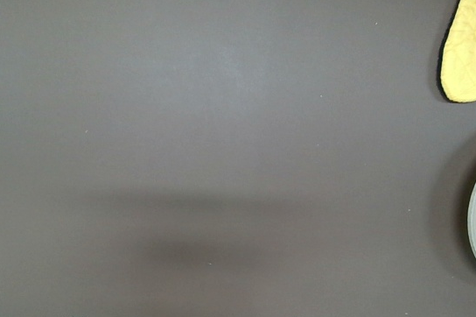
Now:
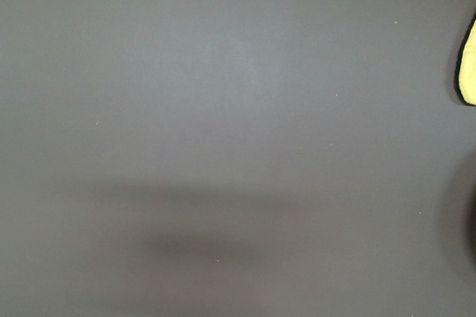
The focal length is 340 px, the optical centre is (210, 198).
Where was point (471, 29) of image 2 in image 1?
[450, 27]
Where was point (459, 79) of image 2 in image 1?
[441, 77]
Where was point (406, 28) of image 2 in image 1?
[386, 29]
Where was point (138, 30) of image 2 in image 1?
[124, 38]
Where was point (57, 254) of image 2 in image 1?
[50, 261]
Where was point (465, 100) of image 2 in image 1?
[448, 97]
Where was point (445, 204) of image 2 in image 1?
[434, 201]
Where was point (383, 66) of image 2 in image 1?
[366, 66]
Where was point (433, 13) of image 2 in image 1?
[412, 13]
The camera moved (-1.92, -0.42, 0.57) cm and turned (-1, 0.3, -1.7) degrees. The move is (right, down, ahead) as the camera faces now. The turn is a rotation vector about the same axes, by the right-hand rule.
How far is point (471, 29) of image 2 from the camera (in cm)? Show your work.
In image 1: (450, 27)
Lens distortion: small
Corrected for the turn = (450, 27) rotated by (1, -0.3, 1.7) degrees = (455, 27)
Shift in x = 455 − 471 = -16 px
Pixels from centre = 455 − 210 = 245 px
Depth = (focal length × move right − pixels from centre × move ahead) ÷ shift = (340 × (-1.92) − 245 × 0.57) ÷ (-16) = (-652.8 − 139.65) ÷ (-16) = -792.45 ÷ (-16) = 49.5 cm
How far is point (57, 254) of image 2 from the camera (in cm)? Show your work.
In image 1: (50, 261)
Lens distortion: small
Corrected for the turn = (50, 261) rotated by (1, -0.3, 1.7) degrees = (47, 250)
Shift in x = 47 − 57 = -10 px
Pixels from centre = 47 − 210 = -163 px
Depth = (focal length × move right − pixels from centre × move ahead) ÷ shift = (340 × (-1.92) − (-163) × 0.57) ÷ (-10) = (-652.8 − (-92.91)) ÷ (-10) = -559.89 ÷ (-10) = 56.0 cm
